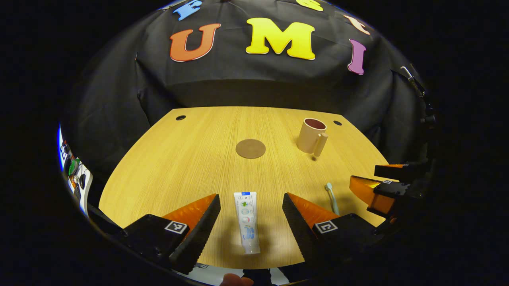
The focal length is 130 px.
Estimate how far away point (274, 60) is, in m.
0.475
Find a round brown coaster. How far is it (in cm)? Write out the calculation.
Pixel: (249, 148)
Edge pixels: (236, 148), (265, 148)
Size in pixels = 265 - 236 = 29 px
Actual size ≈ 8.0 cm
Distance = focal length * actual size / size in pixels = 130 * 8.0 / 29 = 35.9 cm
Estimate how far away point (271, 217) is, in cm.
19.0
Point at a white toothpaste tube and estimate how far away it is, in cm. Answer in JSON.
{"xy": [244, 198], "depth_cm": 21.4}
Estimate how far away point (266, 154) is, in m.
0.329
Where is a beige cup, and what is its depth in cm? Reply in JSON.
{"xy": [311, 140], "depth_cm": 31.4}
